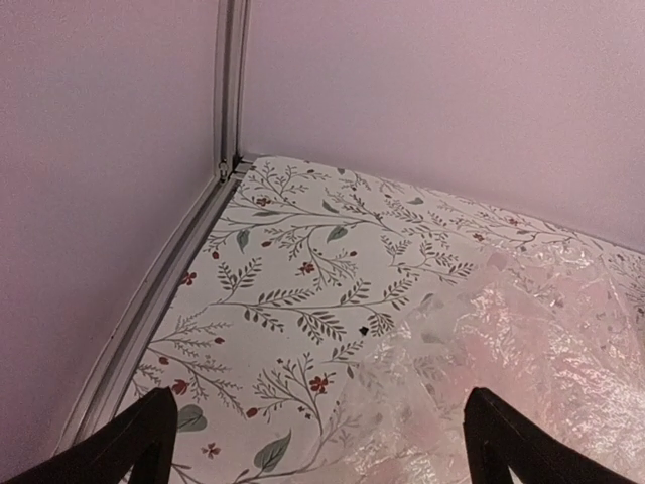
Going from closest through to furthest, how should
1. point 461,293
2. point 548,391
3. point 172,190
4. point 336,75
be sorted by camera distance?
point 548,391, point 461,293, point 172,190, point 336,75

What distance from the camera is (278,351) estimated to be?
243mm

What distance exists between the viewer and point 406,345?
0.262m

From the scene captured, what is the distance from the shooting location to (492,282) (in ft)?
1.090

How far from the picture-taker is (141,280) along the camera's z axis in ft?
1.017

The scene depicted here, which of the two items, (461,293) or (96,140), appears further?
(461,293)

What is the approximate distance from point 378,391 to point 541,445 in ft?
0.597

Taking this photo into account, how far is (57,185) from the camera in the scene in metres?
0.175

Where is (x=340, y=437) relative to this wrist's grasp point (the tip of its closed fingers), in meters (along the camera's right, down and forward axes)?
(0.013, 0.079, 0.106)

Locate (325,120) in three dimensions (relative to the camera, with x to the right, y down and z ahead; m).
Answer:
(0.008, -0.156, 0.442)

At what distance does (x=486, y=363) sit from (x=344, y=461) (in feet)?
0.482

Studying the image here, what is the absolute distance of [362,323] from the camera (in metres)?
0.274

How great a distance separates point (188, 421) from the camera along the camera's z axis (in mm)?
190

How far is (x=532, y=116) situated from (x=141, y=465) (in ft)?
1.700

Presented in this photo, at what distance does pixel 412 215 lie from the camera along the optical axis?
0.404 metres

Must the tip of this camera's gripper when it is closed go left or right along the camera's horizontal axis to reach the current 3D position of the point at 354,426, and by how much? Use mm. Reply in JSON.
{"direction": "right", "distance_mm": 23}

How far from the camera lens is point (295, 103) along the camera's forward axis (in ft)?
1.417

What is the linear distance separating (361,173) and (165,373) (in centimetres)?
34.9

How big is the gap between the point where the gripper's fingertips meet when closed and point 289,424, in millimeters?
131

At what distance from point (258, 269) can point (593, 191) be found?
527mm

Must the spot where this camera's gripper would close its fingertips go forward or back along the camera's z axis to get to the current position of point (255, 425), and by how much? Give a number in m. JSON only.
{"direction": "forward", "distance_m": 0.104}

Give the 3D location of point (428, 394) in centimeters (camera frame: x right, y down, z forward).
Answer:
(8.2, 11.7, 22.9)

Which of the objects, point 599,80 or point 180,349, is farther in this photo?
point 599,80

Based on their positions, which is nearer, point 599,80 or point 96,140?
point 96,140

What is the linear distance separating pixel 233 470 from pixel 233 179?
0.347 metres

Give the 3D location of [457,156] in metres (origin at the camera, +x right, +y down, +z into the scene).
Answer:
(0.192, -0.113, 0.445)

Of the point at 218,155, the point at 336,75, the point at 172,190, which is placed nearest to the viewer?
the point at 172,190
